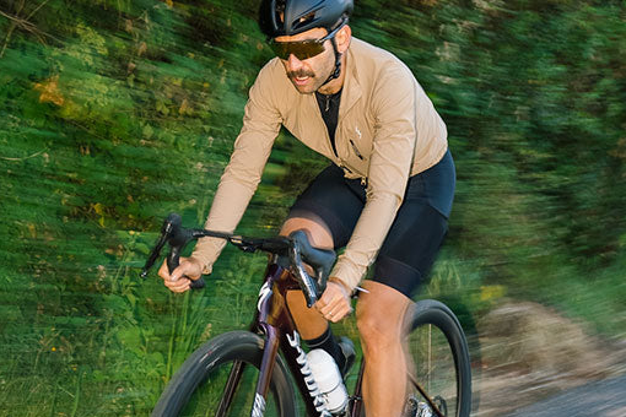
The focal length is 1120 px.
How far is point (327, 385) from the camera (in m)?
4.203
